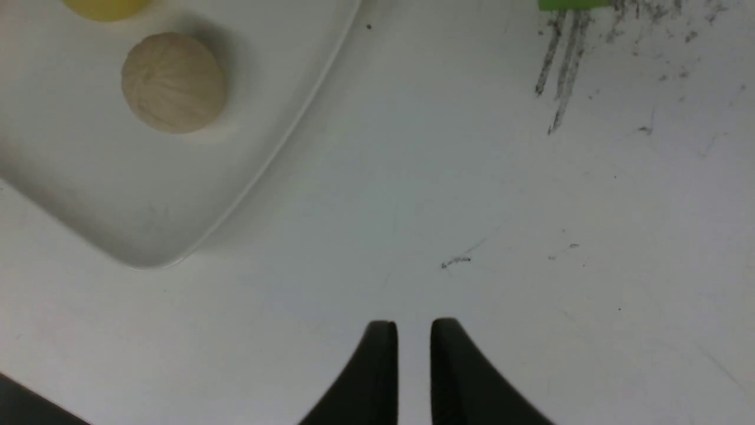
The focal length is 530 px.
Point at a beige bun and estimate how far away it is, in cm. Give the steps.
Pixel: (173, 82)
Endpoints: (132, 111), (214, 56)
Size in the image = √((214 - 132)² + (111 - 56)²) = 99 px
Actual size ≈ 5.1 cm
Distance from the camera = focal length · actual size / size in the image = 530 · 5.1 / 99 = 27.3 cm
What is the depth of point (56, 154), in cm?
32.0
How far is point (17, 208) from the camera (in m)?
0.323
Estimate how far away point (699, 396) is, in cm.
27.9
